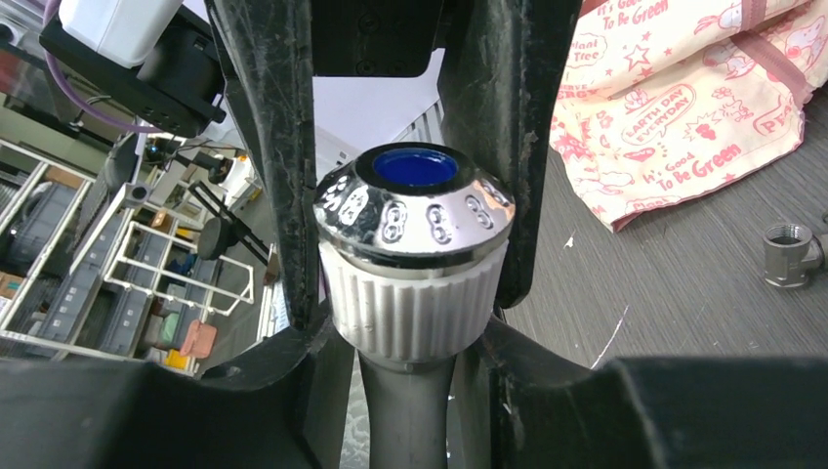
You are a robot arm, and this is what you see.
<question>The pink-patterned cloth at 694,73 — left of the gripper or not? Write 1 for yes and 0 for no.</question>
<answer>0</answer>
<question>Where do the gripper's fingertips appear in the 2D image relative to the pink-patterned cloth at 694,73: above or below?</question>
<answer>below</answer>
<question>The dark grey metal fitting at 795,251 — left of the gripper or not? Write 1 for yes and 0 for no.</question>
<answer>0</answer>
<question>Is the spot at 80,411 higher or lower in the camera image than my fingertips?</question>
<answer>lower</answer>
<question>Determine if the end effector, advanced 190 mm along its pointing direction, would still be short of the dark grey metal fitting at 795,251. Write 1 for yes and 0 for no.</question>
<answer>0</answer>
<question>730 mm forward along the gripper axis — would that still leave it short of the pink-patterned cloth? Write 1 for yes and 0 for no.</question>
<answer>0</answer>
